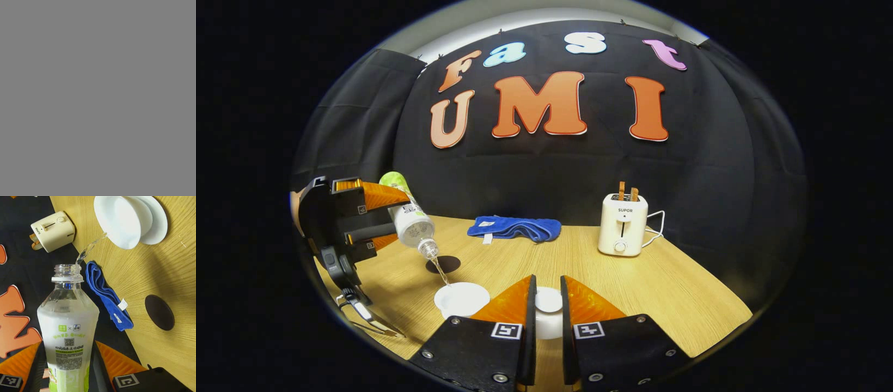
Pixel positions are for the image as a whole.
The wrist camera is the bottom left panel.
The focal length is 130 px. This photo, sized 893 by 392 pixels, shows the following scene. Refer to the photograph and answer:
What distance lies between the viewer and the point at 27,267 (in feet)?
1.875

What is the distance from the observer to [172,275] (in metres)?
0.162

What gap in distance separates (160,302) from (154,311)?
0.045m

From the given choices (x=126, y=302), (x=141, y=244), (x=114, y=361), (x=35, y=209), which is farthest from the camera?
(x=35, y=209)

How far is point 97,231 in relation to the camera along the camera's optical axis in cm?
31.1

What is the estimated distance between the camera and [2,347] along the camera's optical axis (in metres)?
0.472

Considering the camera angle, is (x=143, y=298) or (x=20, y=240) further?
(x=20, y=240)

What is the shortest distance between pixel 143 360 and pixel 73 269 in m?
0.646

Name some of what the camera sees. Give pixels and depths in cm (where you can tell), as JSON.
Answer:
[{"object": "dark coaster", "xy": [159, 312], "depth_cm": 24.3}, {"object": "white teacup", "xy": [122, 219]}, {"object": "water bottle", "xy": [68, 332]}]

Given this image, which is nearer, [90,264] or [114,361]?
[114,361]

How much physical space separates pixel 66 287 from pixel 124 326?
0.452 meters

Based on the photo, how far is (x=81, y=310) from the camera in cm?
10.1

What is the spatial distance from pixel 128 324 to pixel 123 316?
4.9cm

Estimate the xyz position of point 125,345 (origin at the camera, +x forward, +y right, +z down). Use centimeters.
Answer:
(60.3, 14.9, 28.9)

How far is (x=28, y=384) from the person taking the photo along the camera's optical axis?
0.056 meters

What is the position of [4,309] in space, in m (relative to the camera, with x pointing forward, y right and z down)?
(0.498, -0.435, 0.092)

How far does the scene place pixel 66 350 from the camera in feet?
0.327

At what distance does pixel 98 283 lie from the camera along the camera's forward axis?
488 mm
